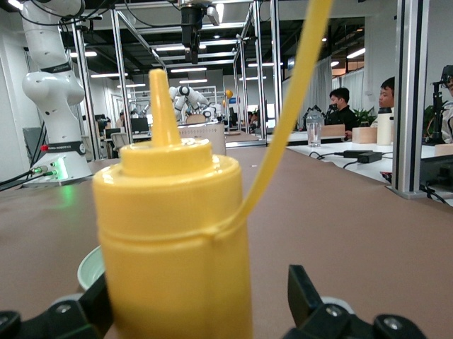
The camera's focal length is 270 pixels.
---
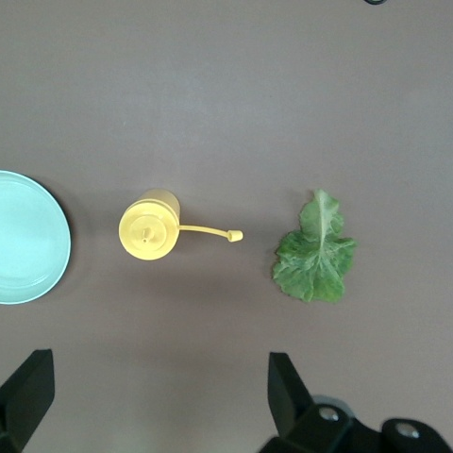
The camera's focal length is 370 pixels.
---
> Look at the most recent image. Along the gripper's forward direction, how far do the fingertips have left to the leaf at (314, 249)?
about 365 mm
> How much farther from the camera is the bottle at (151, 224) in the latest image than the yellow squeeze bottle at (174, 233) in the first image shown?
282 mm
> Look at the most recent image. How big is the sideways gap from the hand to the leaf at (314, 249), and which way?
196 mm right
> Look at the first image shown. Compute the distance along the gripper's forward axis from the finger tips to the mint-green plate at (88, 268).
about 155 mm
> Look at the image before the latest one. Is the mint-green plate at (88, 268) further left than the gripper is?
yes
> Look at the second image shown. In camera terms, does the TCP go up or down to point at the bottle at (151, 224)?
up
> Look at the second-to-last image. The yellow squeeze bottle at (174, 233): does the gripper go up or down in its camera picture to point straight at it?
up
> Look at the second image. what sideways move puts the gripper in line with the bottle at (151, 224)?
25 mm left
